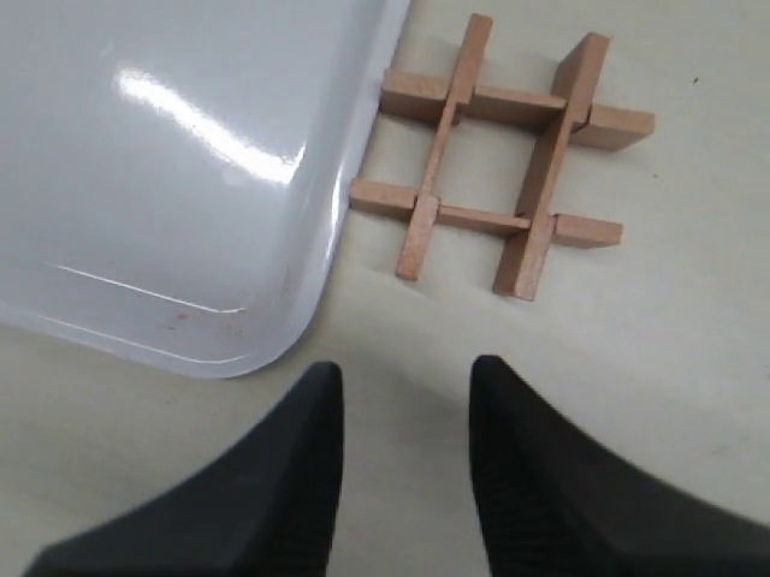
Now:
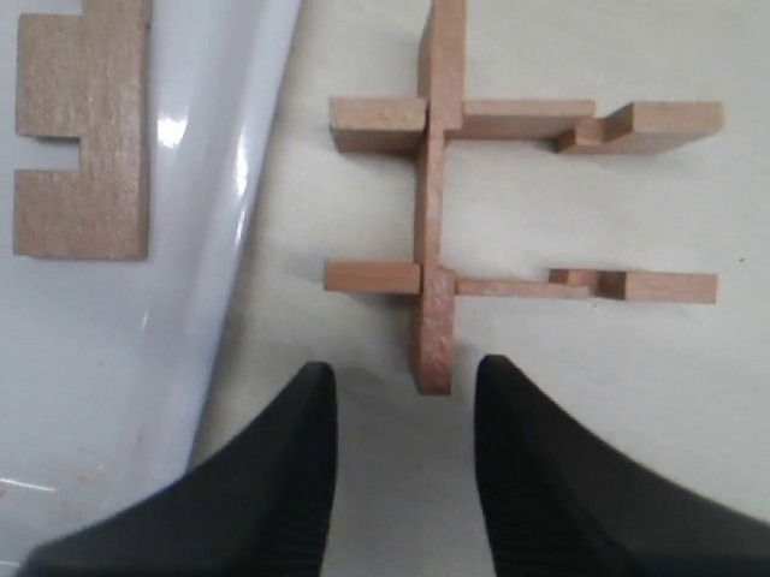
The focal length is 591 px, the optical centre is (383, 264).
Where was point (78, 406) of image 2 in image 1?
[177, 261]
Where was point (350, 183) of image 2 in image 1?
[389, 136]
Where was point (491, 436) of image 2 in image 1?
on the gripper
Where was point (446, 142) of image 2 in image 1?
[458, 113]
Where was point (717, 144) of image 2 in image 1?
[657, 148]
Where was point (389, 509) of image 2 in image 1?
[380, 370]
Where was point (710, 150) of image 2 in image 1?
[651, 152]
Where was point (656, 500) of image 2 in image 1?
on the gripper
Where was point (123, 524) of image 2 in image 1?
on the gripper
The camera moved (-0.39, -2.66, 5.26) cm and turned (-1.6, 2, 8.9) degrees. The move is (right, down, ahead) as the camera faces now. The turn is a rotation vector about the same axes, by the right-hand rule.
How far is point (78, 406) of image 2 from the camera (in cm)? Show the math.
Same point in image 1: (177, 261)
Lens distortion: small
With the camera's turn undone = (177, 261) rotated by (1.6, -2, -8.9) degrees = (154, 278)
Disparity in y = 278 - 406 = -128 px
Pixels from centre = 278 - 264 = 14 px
Depth = (focal length × move down - pixels from centre × move ahead) / disparity = (591 × (-2.66) - 14 × 5.26) / (-128) = (-1572.06 - 73.64) / (-128) = -1645.7 / (-128) = 12.9 cm
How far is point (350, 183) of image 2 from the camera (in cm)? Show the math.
Same point in image 1: (389, 136)
Lens distortion: small
With the camera's turn undone = (389, 136) rotated by (1.6, -2, -8.9) degrees = (347, 121)
Disparity in y = 121 - 183 = -62 px
Pixels from centre = 121 - 264 = -143 px
Depth = (focal length × move down - pixels from centre × move ahead) / disparity = (591 × (-2.66) - (-143) × 5.26) / (-62) = (-1572.06 - (-752.18)) / (-62) = -819.88 / (-62) = 13.2 cm
